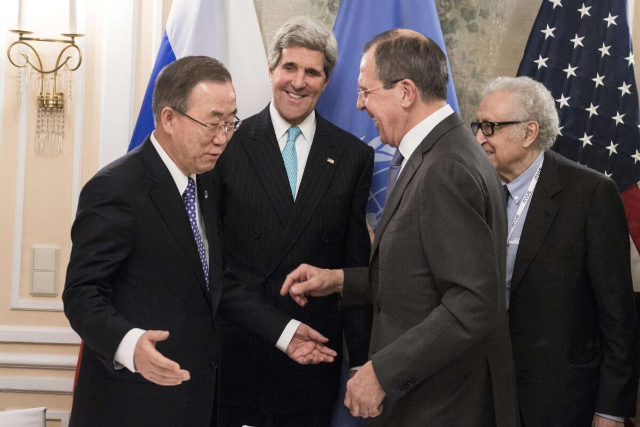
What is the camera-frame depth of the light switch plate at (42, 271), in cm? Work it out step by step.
Edge pixels: (45, 245), (43, 296)
Real span parallel to the image plane: about 24.2 cm
Span in the image = sqrt((45 - 43)^2 + (296 - 245)^2) = 51 px
Focal length: about 700 px
Distance = focal length * real span / span in the image = 700 * 24.2 / 51 = 332.2 cm
